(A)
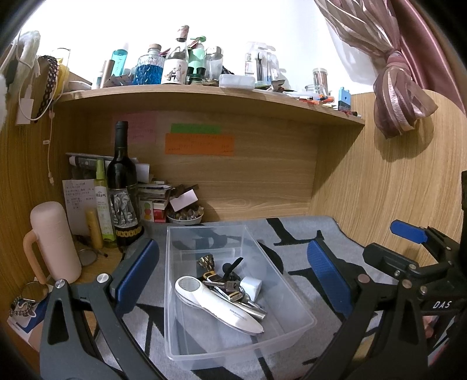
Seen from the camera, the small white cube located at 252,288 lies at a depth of 24.5 cm.
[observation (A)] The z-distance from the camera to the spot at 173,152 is 50.1 cm.
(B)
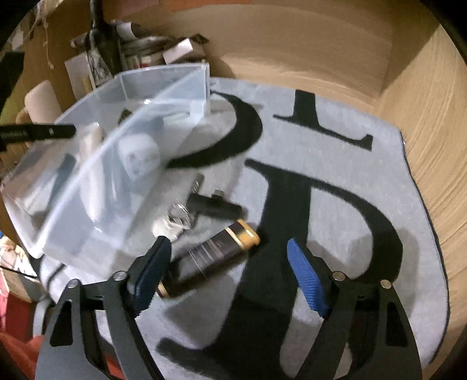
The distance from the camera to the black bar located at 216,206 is 14.4 cm.
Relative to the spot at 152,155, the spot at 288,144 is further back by 5.4 cm.
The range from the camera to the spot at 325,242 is 12.4 cm.
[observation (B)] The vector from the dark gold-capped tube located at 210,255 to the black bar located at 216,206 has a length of 4.3 cm.
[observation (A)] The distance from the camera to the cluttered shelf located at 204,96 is 30.6 cm.
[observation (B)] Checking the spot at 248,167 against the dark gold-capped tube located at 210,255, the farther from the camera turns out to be the spot at 248,167.
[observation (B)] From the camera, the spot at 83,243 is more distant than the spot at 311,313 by 2.8 cm.
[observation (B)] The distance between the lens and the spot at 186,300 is 10.1 cm.
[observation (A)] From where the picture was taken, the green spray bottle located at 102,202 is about 32.4 cm away.
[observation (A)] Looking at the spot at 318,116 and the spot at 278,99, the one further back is the spot at 318,116.
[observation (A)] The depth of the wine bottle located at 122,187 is 30.8 cm.
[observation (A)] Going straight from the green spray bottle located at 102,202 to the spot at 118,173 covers 9.1 cm.
